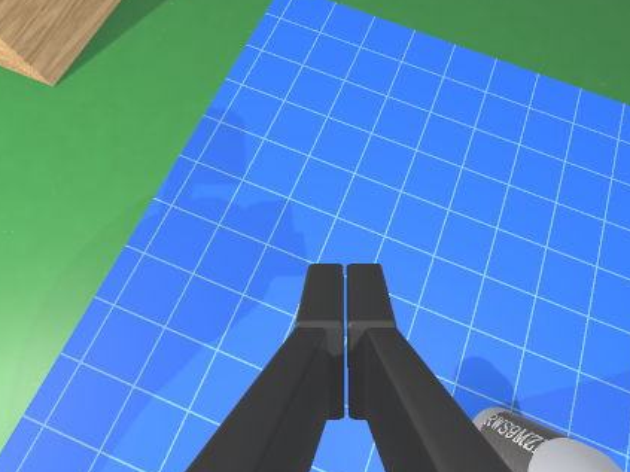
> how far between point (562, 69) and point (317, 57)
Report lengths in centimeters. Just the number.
126.1
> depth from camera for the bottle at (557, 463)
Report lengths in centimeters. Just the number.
16.4
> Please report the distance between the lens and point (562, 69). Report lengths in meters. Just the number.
1.148
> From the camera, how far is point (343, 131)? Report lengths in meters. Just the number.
0.306
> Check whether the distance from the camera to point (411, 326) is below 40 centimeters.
yes
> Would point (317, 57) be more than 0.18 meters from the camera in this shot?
yes
